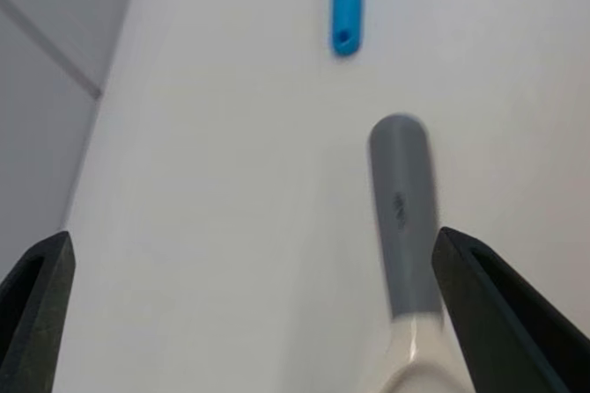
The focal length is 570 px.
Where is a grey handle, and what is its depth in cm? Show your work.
Position in the image: (401, 173)
Opposite edges: (378, 218), (436, 211)
Apparent span = √((436 − 378)² + (218 − 211)²) = 58 px
Actual span ≈ 2.3 cm
Distance = focal length × actual span ÷ apparent span = 570 × 2.3 ÷ 58 = 22.6 cm
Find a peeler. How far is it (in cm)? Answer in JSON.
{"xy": [421, 353], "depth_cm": 22.1}
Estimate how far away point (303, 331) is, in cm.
24.5
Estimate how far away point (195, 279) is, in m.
0.277
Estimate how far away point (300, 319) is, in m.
0.247
